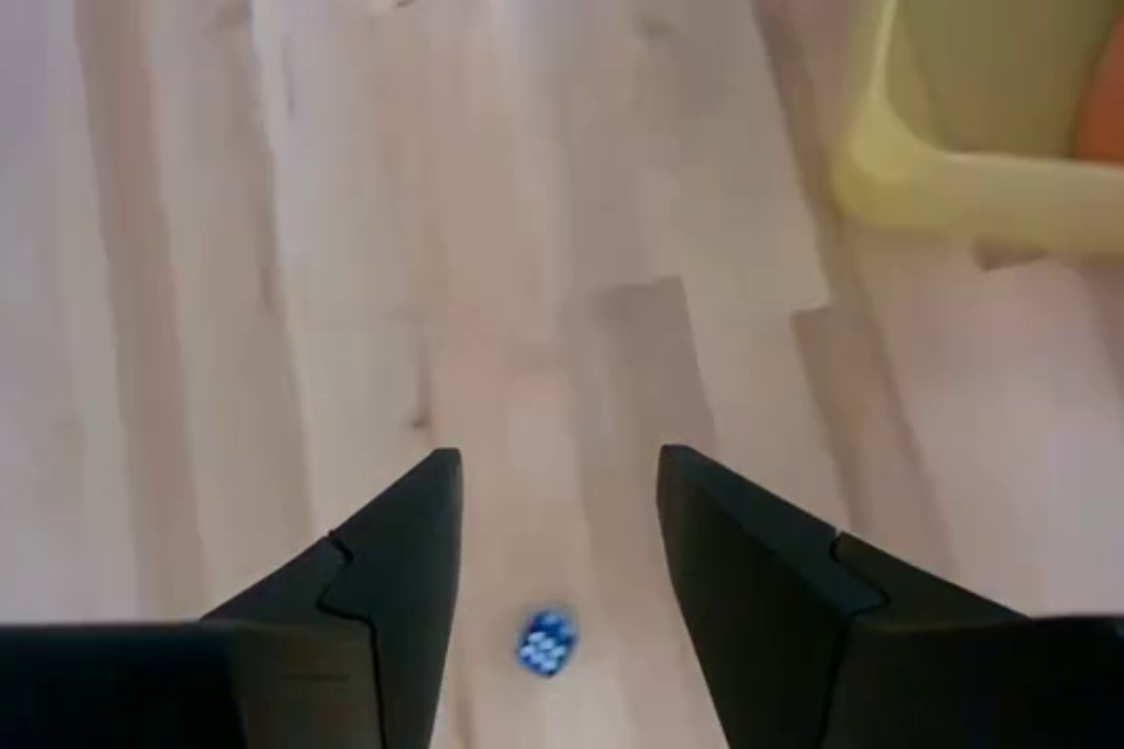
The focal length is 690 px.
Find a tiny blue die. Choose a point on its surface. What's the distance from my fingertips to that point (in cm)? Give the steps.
Where the fingertips would meet: pixel (574, 491), depth ≈ 10.9 cm
Tiny blue die: pixel (546, 639), depth ≈ 19.9 cm
Ahead = object depth - fingertip depth = 19.9 - 10.9 = 9.0 cm
Right of the fingertips ≈ 0.1 cm
Down from the fingertips ≈ 5.9 cm
Straight-line distance = √(ahead² + right² + down²) = √(9.0² + 0.1² + 5.9²) = 10.8 cm
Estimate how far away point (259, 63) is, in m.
0.257
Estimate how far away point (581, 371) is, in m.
0.221
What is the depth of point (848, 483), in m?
0.202
